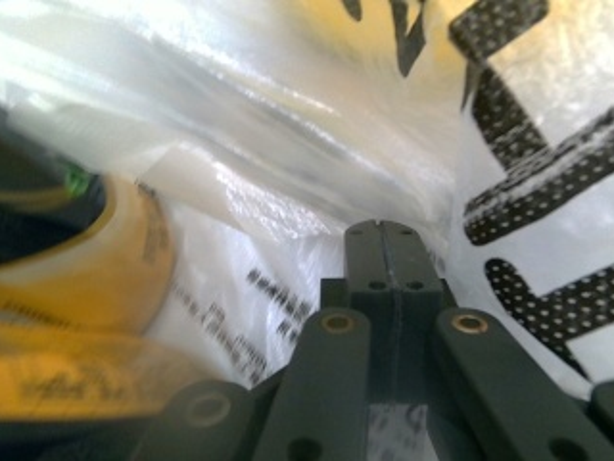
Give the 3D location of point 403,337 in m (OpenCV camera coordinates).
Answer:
(0.019, 0.021, 0.080)

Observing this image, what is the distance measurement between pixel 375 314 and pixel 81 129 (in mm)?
146

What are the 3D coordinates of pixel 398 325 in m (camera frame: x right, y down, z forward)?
(0.018, 0.019, 0.081)

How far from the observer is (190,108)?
167 mm

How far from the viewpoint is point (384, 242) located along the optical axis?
104 mm

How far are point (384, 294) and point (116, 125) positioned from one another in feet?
0.452

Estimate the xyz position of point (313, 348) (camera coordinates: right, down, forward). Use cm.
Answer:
(0.1, 1.9, 6.6)

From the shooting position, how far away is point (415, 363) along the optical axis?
0.080 m

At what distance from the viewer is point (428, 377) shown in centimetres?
7.7

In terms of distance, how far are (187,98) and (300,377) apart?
0.453 feet

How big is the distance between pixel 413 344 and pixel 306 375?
2.9 centimetres

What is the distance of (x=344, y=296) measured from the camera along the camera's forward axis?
0.088 m

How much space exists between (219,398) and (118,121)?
14.3 centimetres

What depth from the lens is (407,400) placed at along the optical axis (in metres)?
0.080

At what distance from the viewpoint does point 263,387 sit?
0.216ft

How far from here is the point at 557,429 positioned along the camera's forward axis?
4.7cm

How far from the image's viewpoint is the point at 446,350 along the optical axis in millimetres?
65

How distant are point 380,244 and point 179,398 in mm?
57
